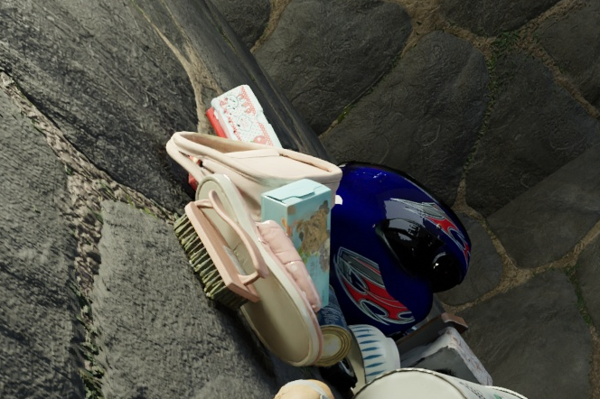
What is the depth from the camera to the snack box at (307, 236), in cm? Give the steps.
Edges: (324, 185), (324, 306)
Physical span across the view ≈ 15.4 cm
Span in the image = 306 − 185 = 121 px
Focal length ≈ 830 px
Distance = focal length × physical span / span in the image = 830 × 15.4 / 121 = 105.6 cm
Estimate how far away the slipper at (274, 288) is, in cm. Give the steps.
Edges: (201, 181), (314, 366)
Physical span across the view ≈ 26.2 cm
Span in the image = √((314 − 201)² + (366 − 181)²) = 217 px
Distance = focal length × physical span / span in the image = 830 × 26.2 / 217 = 100.2 cm
